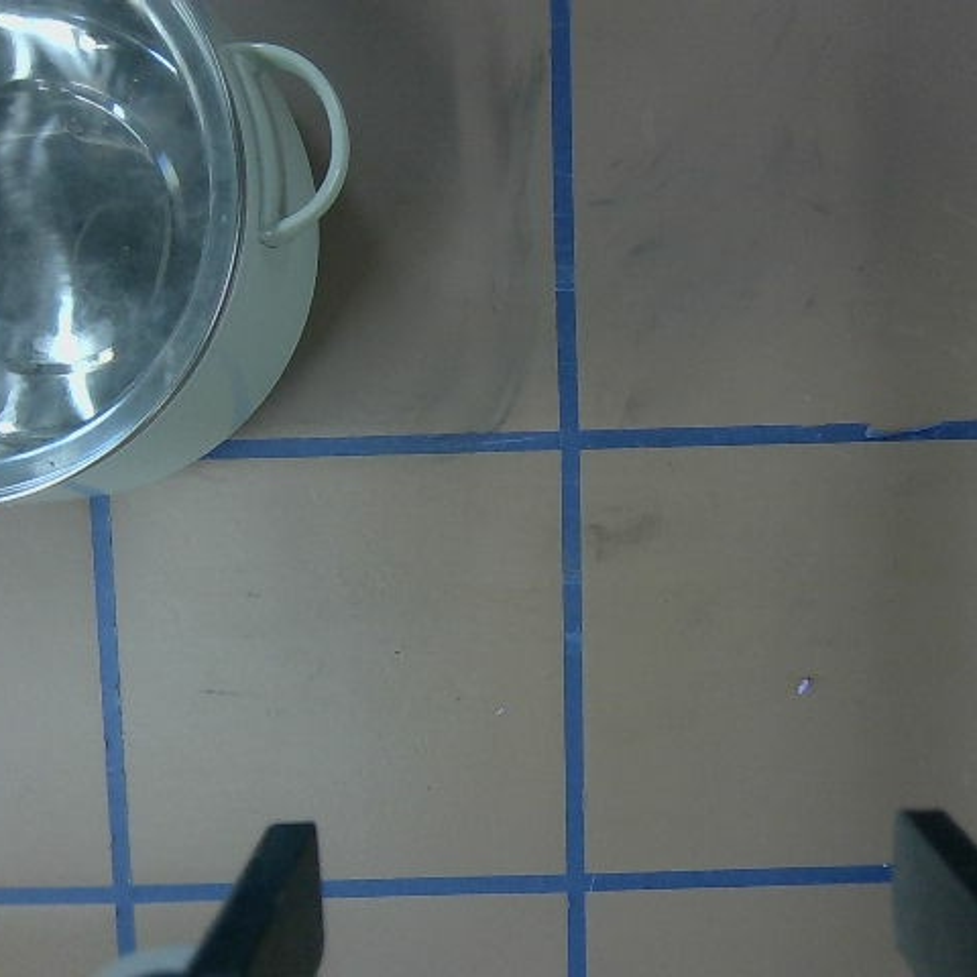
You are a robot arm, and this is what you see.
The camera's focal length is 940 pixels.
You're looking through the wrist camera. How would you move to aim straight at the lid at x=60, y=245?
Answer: Slide 0.215 m left and 0.140 m up.
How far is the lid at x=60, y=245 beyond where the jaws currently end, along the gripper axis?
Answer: Around 0.259 m forward.
